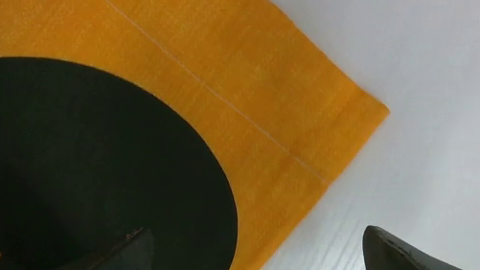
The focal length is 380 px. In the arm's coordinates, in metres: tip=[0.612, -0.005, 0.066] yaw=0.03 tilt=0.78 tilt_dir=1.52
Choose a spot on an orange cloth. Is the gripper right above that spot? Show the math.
Orange cloth: at (177, 26)
Spot straight below the gripper: (251, 222)
Gap right in the image ~ -0.033 m
Gap up in the image ~ 0.092 m
Image right, in the arm's axes = (cos(yaw), sin(yaw)) = (cos(0.03), sin(0.03)) = (1.000, 0.030)
Image up, in the arm's axes = (-sin(yaw), cos(yaw)) = (-0.030, 1.000)
Move = gap right * image right + gap up * image up = -0.033 * (1.000, 0.030) + 0.092 * (-0.030, 1.000) = (-0.036, 0.091) m
Goal = tip + move = (0.612, -0.005) + (-0.036, 0.091) = (0.576, 0.086) m
Length of the move = sqrt((-0.036)**2 + 0.091**2) = 0.098 m
Lined up (within 0.02 m)? 0.098 >= 0.02, so no
